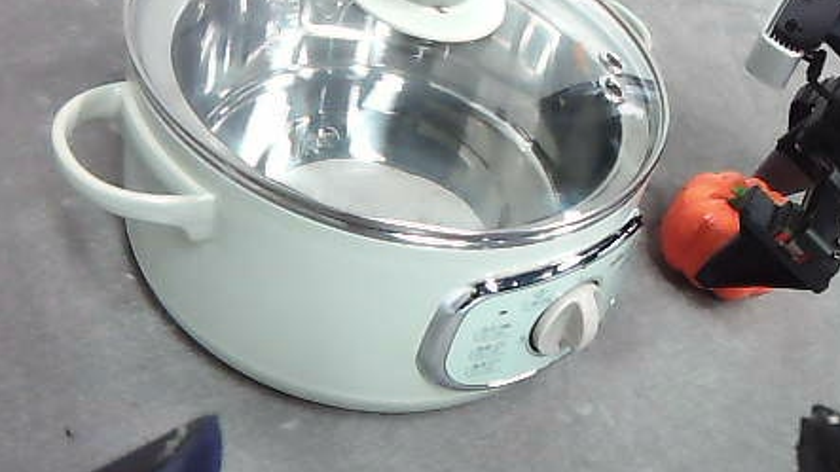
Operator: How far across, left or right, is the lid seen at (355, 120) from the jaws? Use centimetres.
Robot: The sideways correction needed to align the end effector with the lid seen at (355, 120) is 9.5 cm left.
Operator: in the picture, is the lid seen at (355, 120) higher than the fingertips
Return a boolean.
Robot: True.
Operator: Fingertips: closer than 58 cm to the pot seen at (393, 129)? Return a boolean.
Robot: True
